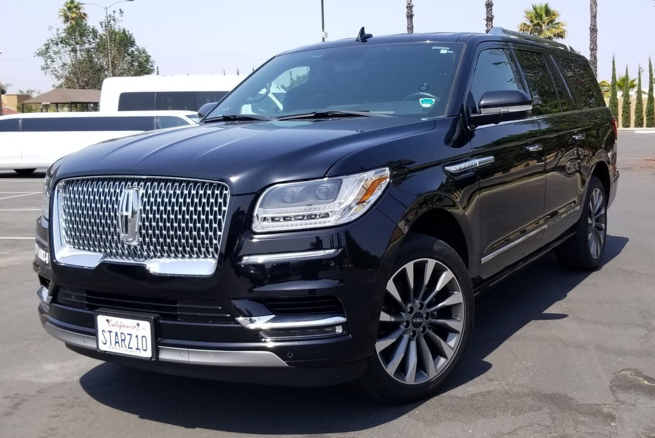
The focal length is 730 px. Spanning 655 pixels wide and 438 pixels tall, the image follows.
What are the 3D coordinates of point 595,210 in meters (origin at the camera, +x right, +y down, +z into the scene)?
(2.38, -0.08, 6.52)

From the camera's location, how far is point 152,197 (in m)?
3.22

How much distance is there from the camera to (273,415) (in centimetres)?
358

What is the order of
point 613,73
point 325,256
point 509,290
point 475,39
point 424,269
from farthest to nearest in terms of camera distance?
point 613,73, point 509,290, point 475,39, point 424,269, point 325,256

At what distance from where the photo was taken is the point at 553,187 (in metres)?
5.21

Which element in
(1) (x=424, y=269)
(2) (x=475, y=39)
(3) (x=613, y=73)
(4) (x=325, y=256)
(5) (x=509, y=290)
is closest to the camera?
(4) (x=325, y=256)

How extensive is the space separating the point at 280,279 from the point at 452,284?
44.1 inches

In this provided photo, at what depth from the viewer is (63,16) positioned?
6309 cm

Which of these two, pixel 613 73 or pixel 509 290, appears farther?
pixel 613 73

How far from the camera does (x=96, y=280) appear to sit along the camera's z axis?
329 centimetres

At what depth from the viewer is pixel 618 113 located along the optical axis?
50.4 meters

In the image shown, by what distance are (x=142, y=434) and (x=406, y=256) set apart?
1.47 m

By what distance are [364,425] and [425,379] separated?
0.41m

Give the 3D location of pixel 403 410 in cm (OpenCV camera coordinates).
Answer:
(37, 94, 358)

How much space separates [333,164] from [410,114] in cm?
114

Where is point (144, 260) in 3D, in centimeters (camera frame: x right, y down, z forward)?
(-80, 18, 322)

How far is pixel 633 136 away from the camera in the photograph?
121 ft

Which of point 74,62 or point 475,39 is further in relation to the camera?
point 74,62

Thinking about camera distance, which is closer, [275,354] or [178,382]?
[275,354]

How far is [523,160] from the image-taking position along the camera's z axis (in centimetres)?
464

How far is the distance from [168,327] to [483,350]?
6.99 feet

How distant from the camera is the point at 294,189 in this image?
3.09 meters

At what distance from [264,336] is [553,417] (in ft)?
4.77
